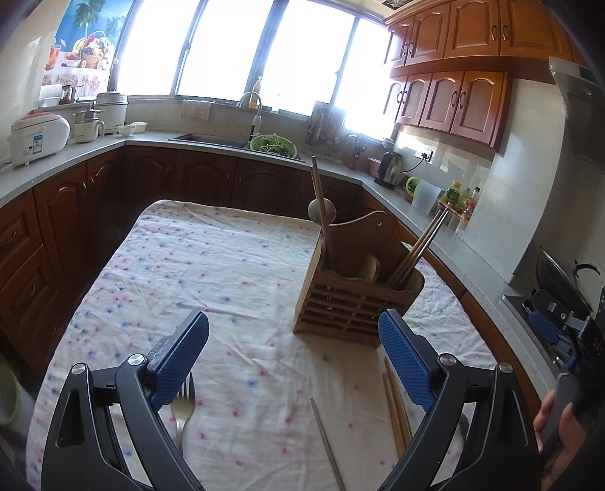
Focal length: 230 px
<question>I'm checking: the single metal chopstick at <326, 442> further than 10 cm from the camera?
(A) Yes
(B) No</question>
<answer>A</answer>
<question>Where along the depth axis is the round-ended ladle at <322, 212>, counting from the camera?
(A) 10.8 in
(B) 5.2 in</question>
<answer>A</answer>
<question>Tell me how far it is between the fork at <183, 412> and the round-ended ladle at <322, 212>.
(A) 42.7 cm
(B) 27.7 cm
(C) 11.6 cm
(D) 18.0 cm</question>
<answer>B</answer>
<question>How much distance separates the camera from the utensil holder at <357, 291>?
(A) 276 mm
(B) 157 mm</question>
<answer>A</answer>
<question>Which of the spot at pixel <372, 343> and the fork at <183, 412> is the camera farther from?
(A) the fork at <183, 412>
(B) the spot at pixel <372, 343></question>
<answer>B</answer>
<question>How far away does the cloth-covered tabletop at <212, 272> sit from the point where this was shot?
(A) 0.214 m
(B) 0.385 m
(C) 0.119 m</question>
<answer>B</answer>
